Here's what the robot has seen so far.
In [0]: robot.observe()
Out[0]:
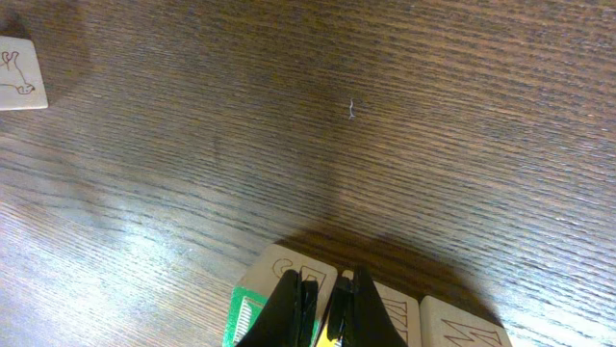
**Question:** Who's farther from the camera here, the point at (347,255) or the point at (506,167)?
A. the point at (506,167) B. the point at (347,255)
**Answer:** B.

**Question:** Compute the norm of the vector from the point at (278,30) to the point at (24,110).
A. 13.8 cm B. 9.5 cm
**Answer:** A.

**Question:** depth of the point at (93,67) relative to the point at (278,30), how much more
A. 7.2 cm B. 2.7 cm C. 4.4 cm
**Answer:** B.

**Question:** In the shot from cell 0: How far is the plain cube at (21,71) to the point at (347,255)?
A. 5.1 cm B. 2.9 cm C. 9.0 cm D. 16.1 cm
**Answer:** D.

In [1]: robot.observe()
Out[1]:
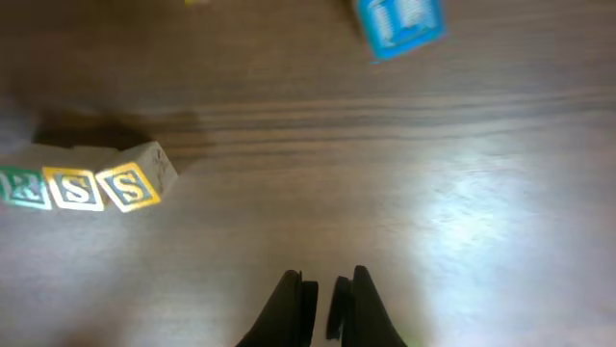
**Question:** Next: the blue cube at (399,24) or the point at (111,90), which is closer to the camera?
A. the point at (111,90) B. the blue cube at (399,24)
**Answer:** B.

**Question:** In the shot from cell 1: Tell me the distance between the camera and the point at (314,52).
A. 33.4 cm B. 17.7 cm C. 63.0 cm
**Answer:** B.

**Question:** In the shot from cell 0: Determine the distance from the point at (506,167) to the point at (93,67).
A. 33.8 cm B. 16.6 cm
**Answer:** B.

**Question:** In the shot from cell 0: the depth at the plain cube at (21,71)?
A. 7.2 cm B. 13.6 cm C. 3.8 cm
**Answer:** B.

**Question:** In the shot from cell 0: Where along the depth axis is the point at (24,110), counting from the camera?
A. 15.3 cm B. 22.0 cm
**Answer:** A.

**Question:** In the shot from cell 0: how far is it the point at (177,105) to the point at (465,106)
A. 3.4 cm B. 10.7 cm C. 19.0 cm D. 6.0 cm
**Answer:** B.

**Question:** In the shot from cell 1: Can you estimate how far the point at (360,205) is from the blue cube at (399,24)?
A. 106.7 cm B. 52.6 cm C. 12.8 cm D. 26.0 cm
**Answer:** C.

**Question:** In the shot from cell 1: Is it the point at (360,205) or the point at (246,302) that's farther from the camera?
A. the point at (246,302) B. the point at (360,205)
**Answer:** A.

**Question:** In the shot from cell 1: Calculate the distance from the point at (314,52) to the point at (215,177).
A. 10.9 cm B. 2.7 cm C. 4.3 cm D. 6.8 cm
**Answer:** A.

